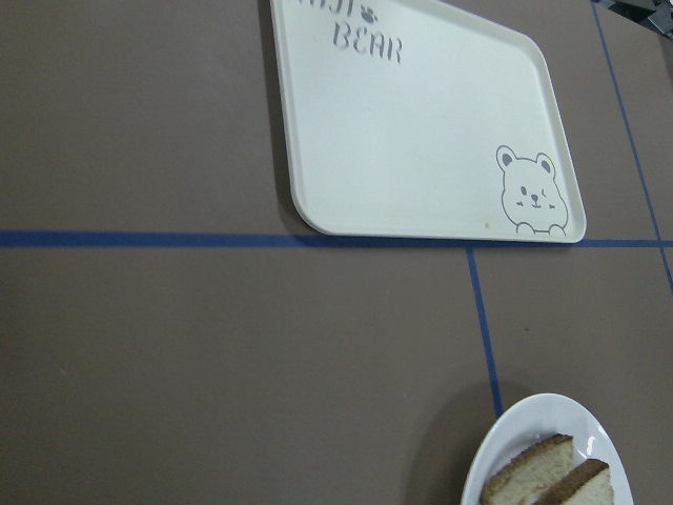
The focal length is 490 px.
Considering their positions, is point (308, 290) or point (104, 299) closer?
point (104, 299)

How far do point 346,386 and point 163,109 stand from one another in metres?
0.232

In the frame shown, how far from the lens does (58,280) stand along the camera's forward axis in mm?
274

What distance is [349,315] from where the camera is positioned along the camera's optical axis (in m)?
0.373

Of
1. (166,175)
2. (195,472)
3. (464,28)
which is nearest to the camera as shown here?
(195,472)

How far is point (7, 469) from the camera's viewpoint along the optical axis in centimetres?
24.2

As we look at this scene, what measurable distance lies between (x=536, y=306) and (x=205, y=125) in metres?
0.363

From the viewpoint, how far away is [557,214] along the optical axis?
55.5 centimetres

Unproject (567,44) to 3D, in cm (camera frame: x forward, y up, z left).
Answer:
(67.5, 29.2, -31.9)

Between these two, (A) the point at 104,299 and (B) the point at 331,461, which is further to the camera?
(B) the point at 331,461

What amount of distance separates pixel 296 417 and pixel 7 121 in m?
0.252

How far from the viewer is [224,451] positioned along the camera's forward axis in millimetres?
300

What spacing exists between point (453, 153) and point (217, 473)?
0.353m

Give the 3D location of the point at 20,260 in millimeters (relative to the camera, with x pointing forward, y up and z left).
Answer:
(267, -3, 173)

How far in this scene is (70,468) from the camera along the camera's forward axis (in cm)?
25.6

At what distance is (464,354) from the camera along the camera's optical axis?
42.8 cm

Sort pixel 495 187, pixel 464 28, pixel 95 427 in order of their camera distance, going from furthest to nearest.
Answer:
pixel 464 28 > pixel 495 187 > pixel 95 427

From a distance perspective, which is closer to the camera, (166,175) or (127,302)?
(127,302)

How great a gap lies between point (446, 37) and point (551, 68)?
0.643 ft

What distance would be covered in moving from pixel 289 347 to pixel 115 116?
19.0cm

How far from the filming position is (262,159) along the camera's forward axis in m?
0.365

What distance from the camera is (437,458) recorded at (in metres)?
0.385

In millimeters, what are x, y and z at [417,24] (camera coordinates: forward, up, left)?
(503, 237, -83)
